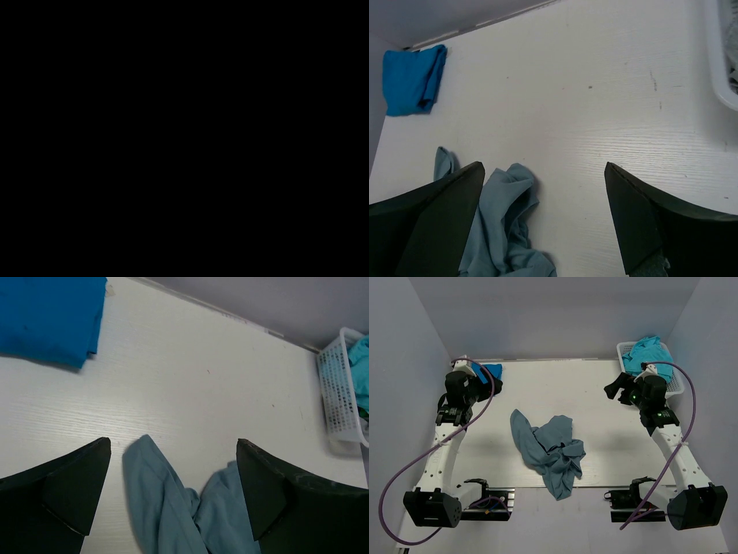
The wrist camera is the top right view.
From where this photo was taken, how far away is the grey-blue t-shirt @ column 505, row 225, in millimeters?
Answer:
Looks like 373 millimeters.
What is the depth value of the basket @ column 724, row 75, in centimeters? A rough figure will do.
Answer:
Its depth is about 23 centimeters.
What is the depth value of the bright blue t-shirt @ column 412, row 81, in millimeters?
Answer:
That's 629 millimeters.
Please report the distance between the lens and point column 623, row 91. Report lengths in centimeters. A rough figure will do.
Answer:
About 39 centimeters from the camera.
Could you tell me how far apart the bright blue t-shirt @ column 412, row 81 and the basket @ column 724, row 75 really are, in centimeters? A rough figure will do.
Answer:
Close to 71 centimeters.
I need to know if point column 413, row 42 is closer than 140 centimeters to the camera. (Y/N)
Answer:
Y
